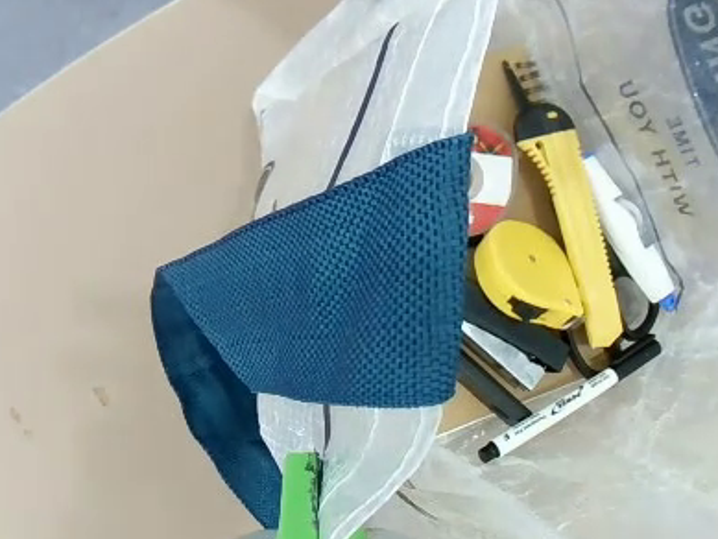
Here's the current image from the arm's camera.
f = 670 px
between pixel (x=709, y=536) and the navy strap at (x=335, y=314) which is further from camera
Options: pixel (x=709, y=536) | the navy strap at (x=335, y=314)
pixel (x=709, y=536)
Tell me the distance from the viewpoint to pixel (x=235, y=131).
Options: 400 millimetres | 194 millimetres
400 millimetres
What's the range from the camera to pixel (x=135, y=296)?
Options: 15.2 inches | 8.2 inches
15.2 inches
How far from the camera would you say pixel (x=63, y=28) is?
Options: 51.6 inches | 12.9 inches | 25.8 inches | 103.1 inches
51.6 inches
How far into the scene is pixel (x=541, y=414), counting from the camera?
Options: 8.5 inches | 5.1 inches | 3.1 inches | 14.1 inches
14.1 inches
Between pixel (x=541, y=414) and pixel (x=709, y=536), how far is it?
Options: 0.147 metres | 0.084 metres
0.147 metres
